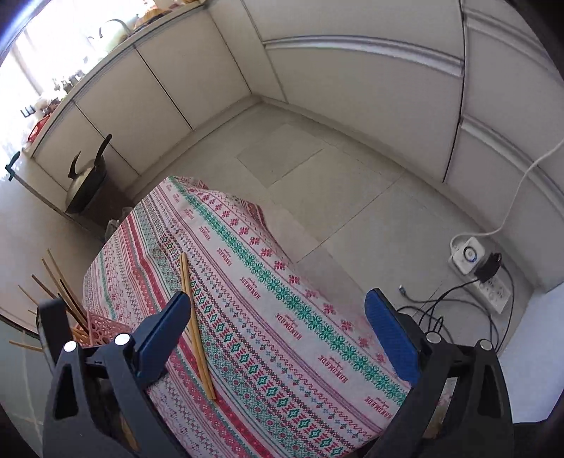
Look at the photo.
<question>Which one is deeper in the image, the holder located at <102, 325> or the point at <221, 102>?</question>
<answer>point at <221, 102></answer>
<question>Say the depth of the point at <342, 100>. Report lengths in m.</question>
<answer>0.575</answer>
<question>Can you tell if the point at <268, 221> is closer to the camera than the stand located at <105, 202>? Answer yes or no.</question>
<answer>Yes.</answer>
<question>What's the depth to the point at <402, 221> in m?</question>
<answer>0.519</answer>
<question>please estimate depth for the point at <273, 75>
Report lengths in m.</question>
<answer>0.766</answer>
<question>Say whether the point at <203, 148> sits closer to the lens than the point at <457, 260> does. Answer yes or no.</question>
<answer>No.</answer>
